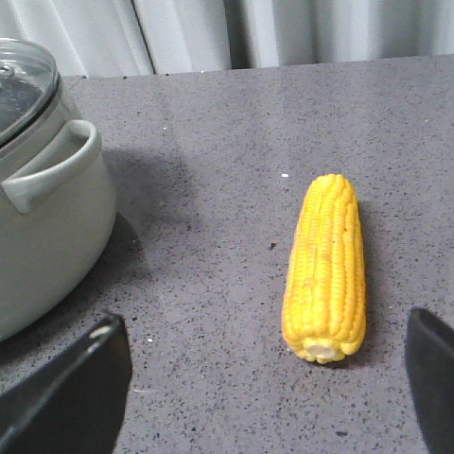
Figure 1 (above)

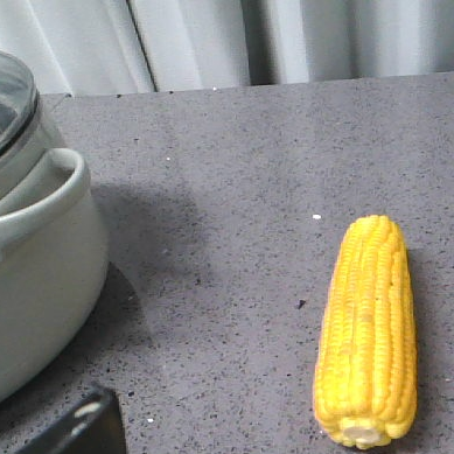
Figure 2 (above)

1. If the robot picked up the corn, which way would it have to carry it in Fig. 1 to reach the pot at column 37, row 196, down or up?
Up
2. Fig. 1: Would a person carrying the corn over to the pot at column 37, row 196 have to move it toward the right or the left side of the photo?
Left
